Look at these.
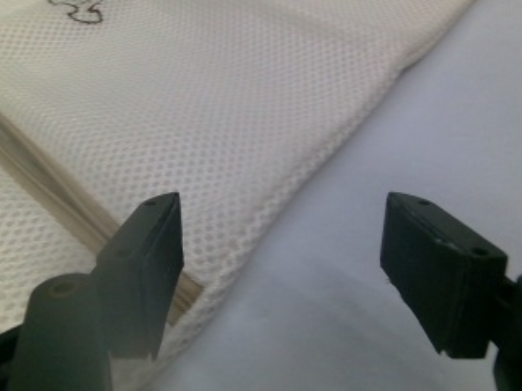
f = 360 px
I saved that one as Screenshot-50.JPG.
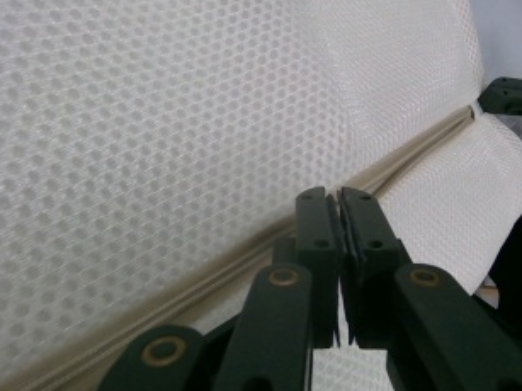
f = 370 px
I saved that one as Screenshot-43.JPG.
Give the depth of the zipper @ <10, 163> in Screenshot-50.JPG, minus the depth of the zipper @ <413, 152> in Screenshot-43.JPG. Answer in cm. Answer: -3.8 centimetres.
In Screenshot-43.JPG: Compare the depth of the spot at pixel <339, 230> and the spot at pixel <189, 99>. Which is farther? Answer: The spot at pixel <189, 99>.
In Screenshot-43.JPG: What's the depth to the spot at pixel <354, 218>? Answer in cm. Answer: Approx. 8.9 centimetres.
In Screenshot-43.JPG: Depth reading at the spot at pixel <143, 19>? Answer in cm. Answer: Approx. 12.7 centimetres.
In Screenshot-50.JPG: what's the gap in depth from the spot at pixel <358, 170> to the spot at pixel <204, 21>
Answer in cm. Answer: Approx. 7.0 centimetres.
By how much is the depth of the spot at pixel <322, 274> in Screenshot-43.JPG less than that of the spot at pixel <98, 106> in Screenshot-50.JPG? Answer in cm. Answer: 11.3 centimetres.
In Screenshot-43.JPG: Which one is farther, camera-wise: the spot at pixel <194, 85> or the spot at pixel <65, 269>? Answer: The spot at pixel <194, 85>.
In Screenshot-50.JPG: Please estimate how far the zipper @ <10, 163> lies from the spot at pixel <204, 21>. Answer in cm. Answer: Approx. 15.0 centimetres.
